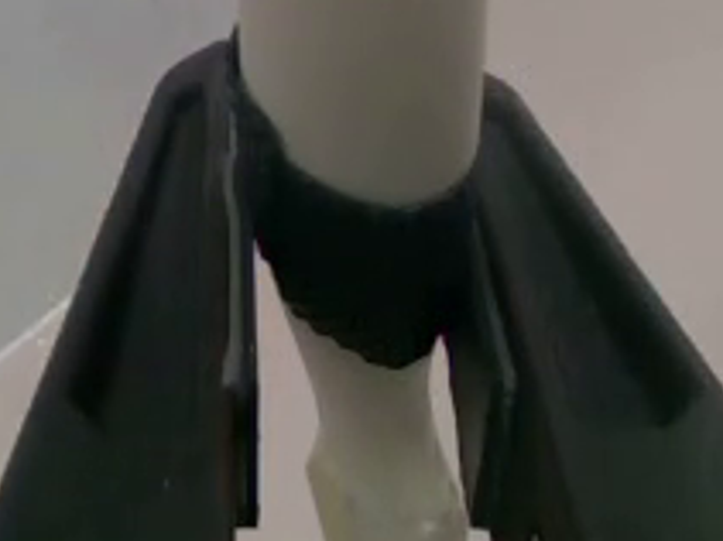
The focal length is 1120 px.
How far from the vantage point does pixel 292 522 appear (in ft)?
1.848

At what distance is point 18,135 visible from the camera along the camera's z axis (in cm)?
67.3

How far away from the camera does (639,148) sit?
757mm

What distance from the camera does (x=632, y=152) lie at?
2.478 ft
